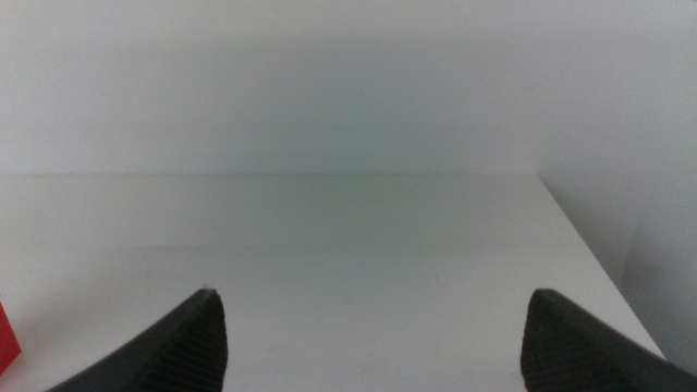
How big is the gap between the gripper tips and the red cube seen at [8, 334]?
Straight-line range from the fingertips to the red cube seen at [8, 334]: 36.3cm.

